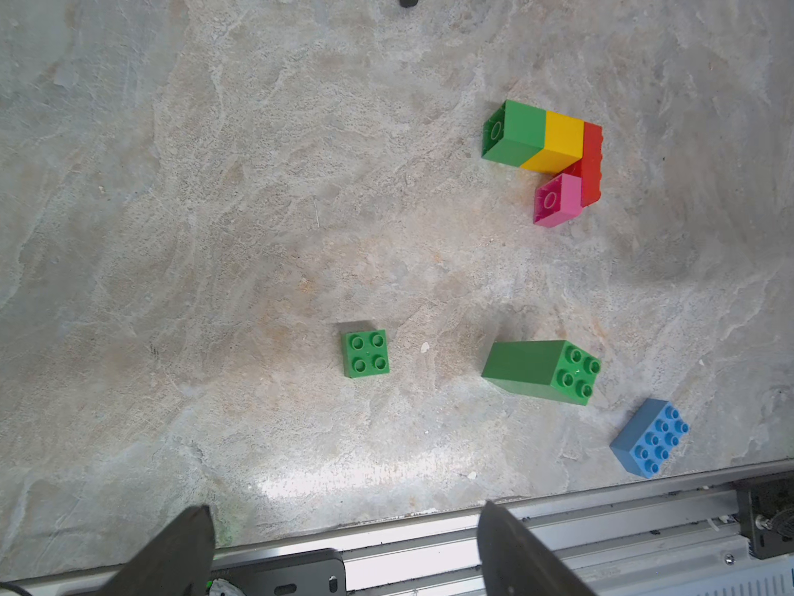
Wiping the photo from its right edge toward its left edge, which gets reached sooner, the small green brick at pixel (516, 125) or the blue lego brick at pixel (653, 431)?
the blue lego brick
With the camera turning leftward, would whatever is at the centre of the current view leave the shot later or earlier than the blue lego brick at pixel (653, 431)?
later
